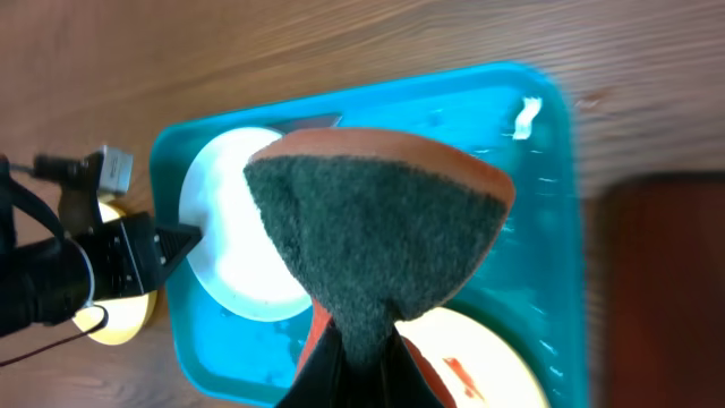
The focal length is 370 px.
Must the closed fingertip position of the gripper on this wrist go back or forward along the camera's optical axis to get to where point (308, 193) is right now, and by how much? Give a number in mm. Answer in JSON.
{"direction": "back", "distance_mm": 21}

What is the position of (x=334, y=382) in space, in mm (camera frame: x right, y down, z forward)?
(-4, 33, 66)

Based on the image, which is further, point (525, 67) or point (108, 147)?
point (108, 147)

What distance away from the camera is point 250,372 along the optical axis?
40.2cm

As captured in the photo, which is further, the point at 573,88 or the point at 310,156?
the point at 573,88

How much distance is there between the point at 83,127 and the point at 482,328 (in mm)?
528

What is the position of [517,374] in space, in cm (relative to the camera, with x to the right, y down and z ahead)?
(12.1, 13.2, 28.0)

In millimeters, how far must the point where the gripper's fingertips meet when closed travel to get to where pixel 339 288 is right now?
24

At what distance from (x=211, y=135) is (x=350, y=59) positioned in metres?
0.171

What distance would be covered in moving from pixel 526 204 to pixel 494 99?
8.3cm

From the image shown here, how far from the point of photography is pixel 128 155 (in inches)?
12.93

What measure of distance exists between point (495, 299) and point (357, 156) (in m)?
0.262

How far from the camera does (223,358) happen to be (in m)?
0.416

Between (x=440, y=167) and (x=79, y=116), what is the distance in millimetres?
562

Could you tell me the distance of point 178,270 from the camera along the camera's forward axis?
423 millimetres

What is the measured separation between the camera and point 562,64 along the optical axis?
0.260 meters

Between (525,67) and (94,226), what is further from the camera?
(94,226)

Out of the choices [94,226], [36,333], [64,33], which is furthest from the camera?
[36,333]

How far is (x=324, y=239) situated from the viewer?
0.247ft

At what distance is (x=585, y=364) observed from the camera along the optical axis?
0.270 metres

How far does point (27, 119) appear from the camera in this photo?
518 mm

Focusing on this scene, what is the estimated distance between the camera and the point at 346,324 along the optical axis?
7.9cm

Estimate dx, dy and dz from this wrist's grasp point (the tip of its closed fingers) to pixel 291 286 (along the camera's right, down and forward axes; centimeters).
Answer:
(-6.7, 4.8, 26.9)

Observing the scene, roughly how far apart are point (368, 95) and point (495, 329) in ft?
0.712

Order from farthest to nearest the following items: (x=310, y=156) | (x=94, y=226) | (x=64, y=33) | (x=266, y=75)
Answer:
(x=64, y=33) > (x=266, y=75) > (x=94, y=226) > (x=310, y=156)

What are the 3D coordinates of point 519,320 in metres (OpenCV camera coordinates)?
(0.126, 0.092, 0.287)

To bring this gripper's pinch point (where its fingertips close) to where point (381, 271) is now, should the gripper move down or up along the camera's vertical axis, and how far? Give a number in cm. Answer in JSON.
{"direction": "up", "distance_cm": 2.1}
